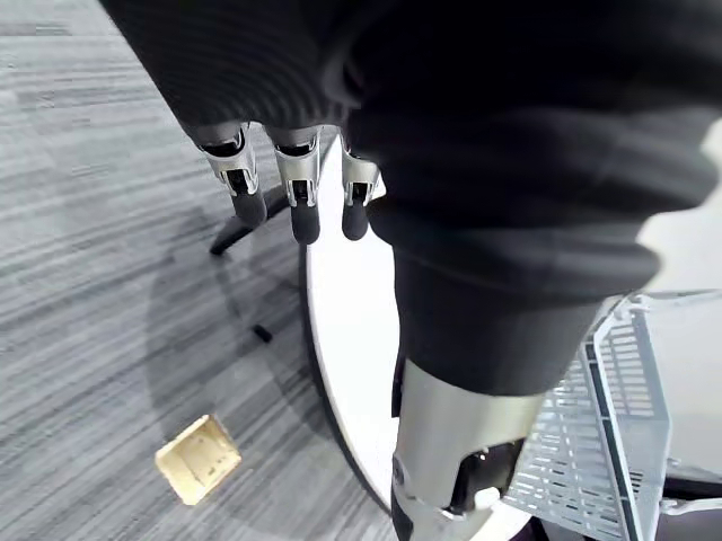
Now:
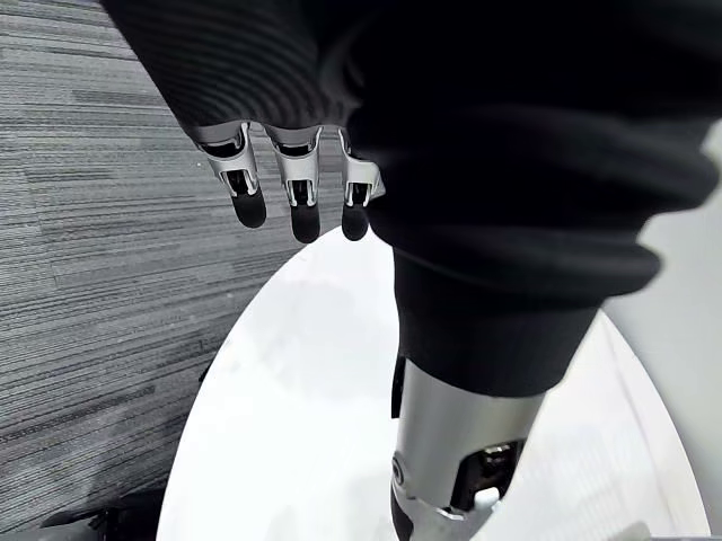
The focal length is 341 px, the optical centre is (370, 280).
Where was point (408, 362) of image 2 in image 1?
on the gripper
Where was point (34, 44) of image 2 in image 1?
out of view
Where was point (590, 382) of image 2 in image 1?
hidden
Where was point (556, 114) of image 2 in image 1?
on the gripper
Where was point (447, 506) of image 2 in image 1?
on the gripper
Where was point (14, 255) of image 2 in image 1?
out of view
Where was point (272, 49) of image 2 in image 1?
on the gripper
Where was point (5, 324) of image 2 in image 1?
out of view
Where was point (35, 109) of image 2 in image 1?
out of view
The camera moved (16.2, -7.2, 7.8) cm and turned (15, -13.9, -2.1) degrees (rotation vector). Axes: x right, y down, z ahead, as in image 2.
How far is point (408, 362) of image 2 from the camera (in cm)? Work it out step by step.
Match in image 1: it moves with the camera, so can't triangulate
Estimated depth ≈ 7.9 cm
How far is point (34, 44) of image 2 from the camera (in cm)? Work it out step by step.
Match in image 1: out of view, so can't triangulate
Estimated depth ≈ 78.8 cm
